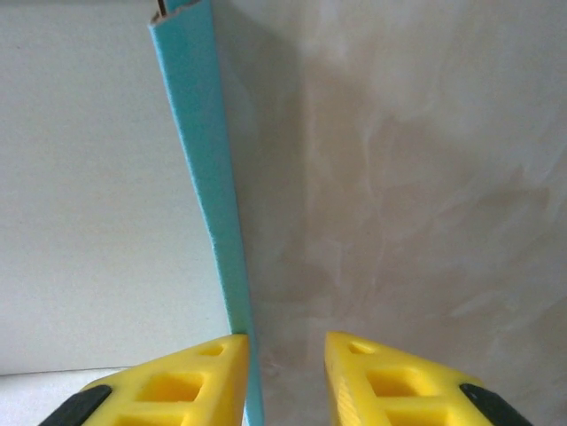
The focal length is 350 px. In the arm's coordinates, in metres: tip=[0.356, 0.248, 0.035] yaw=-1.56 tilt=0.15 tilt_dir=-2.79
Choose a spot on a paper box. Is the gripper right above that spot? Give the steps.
Paper box: at (89, 195)
Spot straight below the gripper: (280, 275)
Gap right in the picture ~ -0.053 m
Gap up in the picture ~ 0.033 m
Picture right, in the arm's axes = (cos(yaw), sin(yaw)) = (cos(-1.56), sin(-1.56)) = (0.011, -1.000)
Picture up, in the arm's axes = (-sin(yaw), cos(yaw)) = (1.000, 0.011)
Move = gap right * picture right + gap up * picture up = -0.053 * (0.011, -1.000) + 0.033 * (1.000, 0.011) = (0.032, 0.053) m
Target = tip + move = (0.356, 0.248) + (0.032, 0.053) = (0.388, 0.301) m
Distance to move = sqrt(0.032**2 + 0.053**2) = 0.062 m
Lined up (within 0.02 m)? 0.062 >= 0.02, so no
